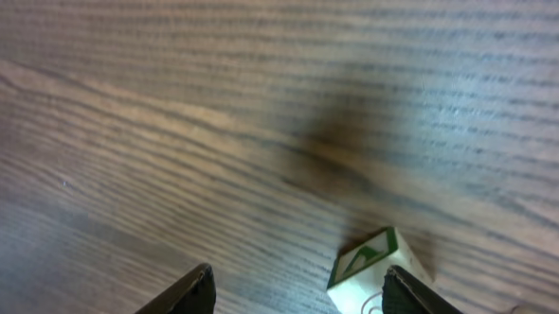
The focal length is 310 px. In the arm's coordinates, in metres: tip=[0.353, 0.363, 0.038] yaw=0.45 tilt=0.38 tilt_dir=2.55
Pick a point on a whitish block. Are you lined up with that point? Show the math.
Whitish block: pixel (355, 283)
Spot straight below the gripper: (317, 238)
Error right in the picture ~ 0.017 m
Error up in the picture ~ -0.008 m
Picture right, in the arm's axes = (cos(yaw), sin(yaw)) = (cos(0.45), sin(0.45)) = (0.900, 0.435)
Picture up, in the arm's axes = (-sin(yaw), cos(yaw)) = (-0.435, 0.900)
Move = error right * picture right + error up * picture up = 0.017 * (0.900, 0.435) + (-0.008) * (-0.435, 0.900) = (0.019, 0.000) m
New position = tip + move = (0.353, 0.363) + (0.019, 0.000) = (0.372, 0.363) m
Length of the move = sqrt(0.019**2 + 0.000**2) = 0.019 m
Lined up (within 0.02 m)? 0.019 < 0.02, so yes
